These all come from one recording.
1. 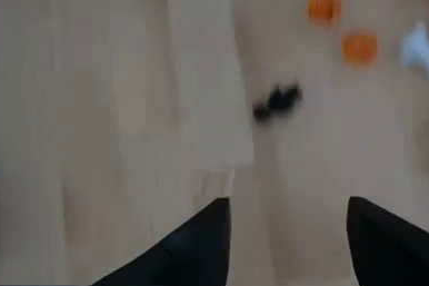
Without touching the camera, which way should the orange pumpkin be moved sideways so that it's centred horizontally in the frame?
left
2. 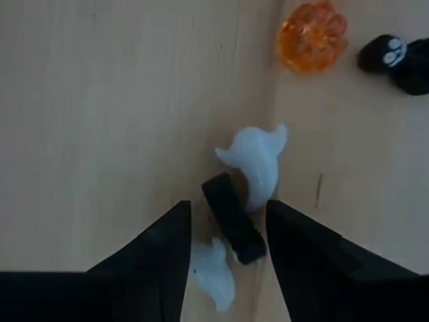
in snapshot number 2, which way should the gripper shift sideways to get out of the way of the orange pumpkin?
left
